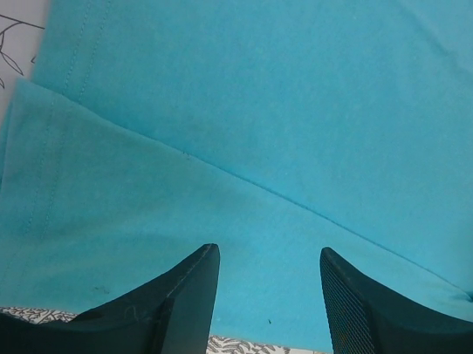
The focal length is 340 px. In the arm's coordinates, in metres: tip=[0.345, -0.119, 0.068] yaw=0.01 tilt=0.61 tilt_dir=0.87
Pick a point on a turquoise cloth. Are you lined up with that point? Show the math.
Turquoise cloth: pixel (380, 131)
Going straight down, the gripper lands at: (229, 209)
Gap right in the picture: about 0.098 m
Gap up in the picture: about 0.037 m
Picture right, in the arm's axes = (cos(yaw), sin(yaw)) = (cos(0.01), sin(0.01)) = (1.000, 0.010)
Picture up, in the arm's axes = (-sin(yaw), cos(yaw)) = (-0.010, 1.000)
Move = gap right * picture right + gap up * picture up = 0.098 * (1.000, 0.010) + 0.037 * (-0.010, 1.000) = (0.098, 0.038) m
Target = tip + move = (0.345, -0.119) + (0.098, 0.038) = (0.443, -0.081) m
Length of the move = sqrt(0.098^2 + 0.038^2) = 0.105 m
Lined up (within 0.02 m)? 0.105 >= 0.02, so no
